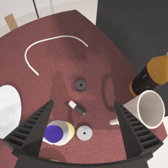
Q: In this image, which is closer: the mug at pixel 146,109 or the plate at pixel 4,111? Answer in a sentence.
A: The nearer one is the mug.
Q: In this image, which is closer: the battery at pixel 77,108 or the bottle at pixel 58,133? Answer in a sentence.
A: The nearer one is the bottle.
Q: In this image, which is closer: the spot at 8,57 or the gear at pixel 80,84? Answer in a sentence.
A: The nearer one is the gear at pixel 80,84.
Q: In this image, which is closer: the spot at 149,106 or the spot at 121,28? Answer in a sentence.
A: The nearer one is the spot at 149,106.
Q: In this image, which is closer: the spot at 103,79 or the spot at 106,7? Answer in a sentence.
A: The nearer one is the spot at 103,79.
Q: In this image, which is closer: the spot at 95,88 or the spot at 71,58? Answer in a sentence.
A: The nearer one is the spot at 95,88.
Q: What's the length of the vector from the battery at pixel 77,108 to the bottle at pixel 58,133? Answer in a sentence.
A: They're about 113mm apart.
